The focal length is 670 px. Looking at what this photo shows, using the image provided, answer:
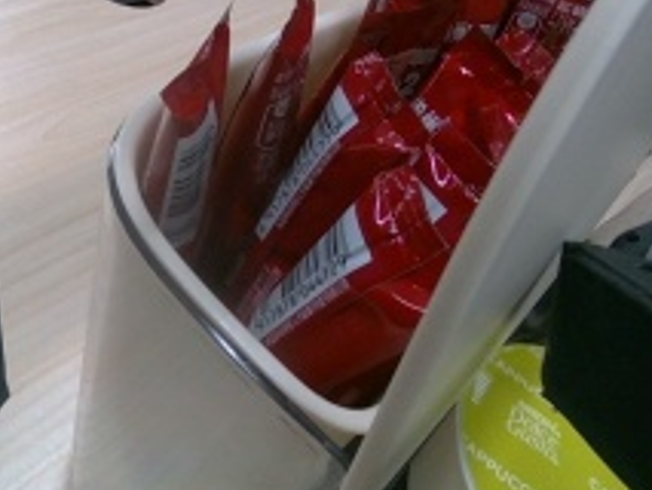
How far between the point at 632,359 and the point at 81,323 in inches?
8.16

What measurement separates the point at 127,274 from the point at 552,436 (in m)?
0.08

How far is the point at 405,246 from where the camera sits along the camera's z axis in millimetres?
106

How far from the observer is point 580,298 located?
8.5 cm

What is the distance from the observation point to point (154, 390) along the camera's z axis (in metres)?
0.12

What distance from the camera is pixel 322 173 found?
128 mm

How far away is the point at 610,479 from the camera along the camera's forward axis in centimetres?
13.4

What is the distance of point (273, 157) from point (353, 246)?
0.04 metres

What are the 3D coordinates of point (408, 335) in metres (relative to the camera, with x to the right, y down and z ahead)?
(0.012, 0.014, 0.108)

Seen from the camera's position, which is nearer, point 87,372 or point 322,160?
point 322,160

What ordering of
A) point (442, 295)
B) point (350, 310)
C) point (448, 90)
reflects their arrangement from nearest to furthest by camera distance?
1. point (442, 295)
2. point (350, 310)
3. point (448, 90)

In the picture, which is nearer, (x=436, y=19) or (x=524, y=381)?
(x=524, y=381)

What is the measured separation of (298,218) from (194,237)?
21mm

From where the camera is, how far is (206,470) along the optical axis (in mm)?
122

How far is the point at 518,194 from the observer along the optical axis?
61mm

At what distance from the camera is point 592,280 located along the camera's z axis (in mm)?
83

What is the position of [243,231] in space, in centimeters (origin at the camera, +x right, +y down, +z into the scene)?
(-1.8, -0.3, 14.5)
